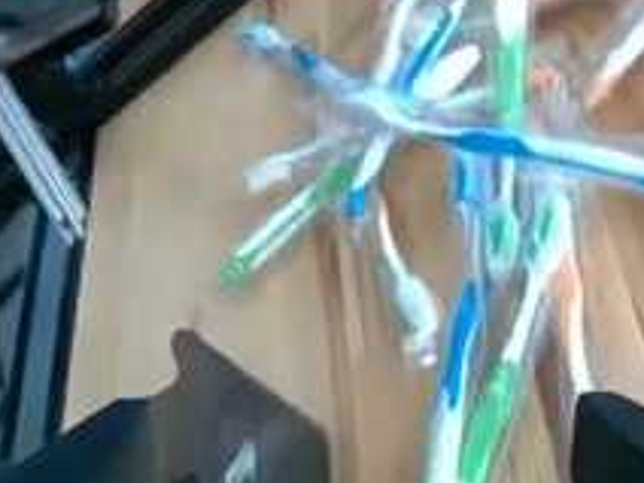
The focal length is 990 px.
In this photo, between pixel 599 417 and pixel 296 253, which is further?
pixel 296 253

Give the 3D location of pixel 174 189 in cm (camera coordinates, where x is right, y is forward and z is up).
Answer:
(-9.6, 63.7, 3.3)

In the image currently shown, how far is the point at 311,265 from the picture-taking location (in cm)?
49.9

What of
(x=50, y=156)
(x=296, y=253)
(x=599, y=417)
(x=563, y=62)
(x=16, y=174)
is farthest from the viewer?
(x=16, y=174)

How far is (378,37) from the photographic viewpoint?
0.515 metres

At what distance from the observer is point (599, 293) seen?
0.370 meters

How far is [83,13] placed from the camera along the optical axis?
272 mm

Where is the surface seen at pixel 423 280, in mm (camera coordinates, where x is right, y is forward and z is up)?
(44, 429, -17)

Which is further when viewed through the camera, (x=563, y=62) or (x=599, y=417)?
(x=563, y=62)

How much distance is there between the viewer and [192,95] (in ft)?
2.239

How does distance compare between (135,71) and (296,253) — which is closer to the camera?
(296,253)

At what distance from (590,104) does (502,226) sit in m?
0.064

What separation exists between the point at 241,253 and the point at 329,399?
11.2cm

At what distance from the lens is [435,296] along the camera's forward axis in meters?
0.418

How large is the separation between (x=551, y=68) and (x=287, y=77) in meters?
0.209

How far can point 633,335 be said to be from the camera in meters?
0.351

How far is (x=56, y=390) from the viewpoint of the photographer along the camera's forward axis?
62.5 cm

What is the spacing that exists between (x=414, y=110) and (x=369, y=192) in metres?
0.047

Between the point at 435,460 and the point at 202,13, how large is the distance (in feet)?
1.442

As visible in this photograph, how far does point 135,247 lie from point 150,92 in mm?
149

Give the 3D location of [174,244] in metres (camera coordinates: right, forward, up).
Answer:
(-0.092, 0.605, -0.002)

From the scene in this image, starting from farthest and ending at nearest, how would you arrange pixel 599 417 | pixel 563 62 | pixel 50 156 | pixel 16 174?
pixel 16 174
pixel 50 156
pixel 563 62
pixel 599 417

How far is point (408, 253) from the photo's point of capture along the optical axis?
1.460 ft
